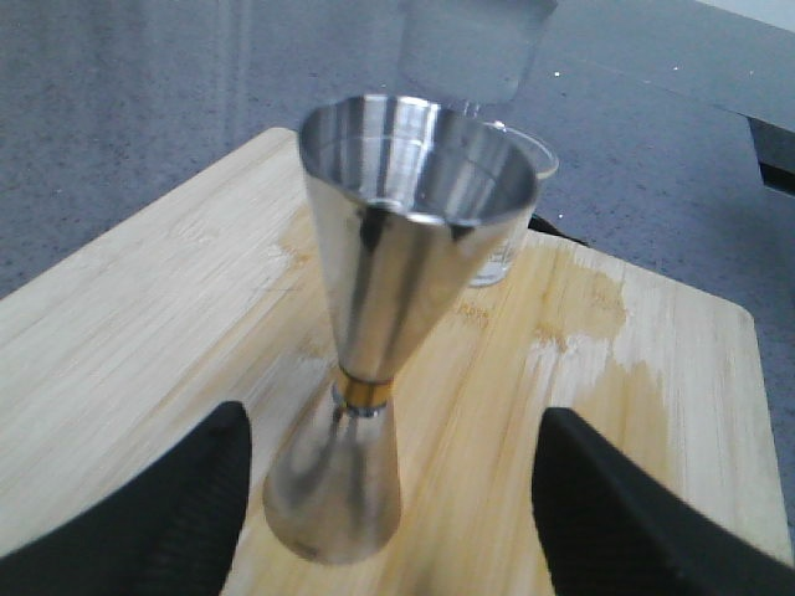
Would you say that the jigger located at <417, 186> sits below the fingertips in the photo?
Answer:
No.
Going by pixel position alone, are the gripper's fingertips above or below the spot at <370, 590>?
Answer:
The gripper's fingertips appear above the spot at <370, 590> in the shot.
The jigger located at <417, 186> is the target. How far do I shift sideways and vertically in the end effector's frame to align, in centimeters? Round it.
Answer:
Right 1 centimeter, up 4 centimeters.
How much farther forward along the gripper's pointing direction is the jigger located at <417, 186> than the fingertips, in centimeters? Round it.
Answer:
About 4 centimeters.
